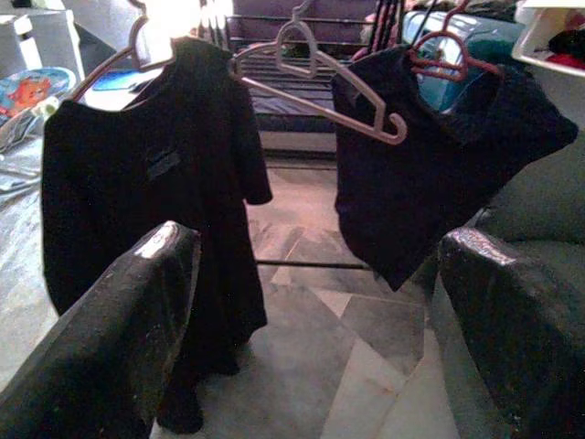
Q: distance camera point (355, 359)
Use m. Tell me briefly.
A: Roughly 0.967 m from the viewpoint.
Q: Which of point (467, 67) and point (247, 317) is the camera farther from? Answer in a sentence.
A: Point (247, 317) is further away.
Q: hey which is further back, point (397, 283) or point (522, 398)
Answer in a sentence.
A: Point (397, 283) is the farther one.
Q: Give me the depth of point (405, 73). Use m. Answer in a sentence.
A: That's 0.505 m.
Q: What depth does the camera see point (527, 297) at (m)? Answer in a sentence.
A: The depth is 0.068 m.
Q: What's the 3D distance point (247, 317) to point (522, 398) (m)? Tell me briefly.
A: approx 0.851 m
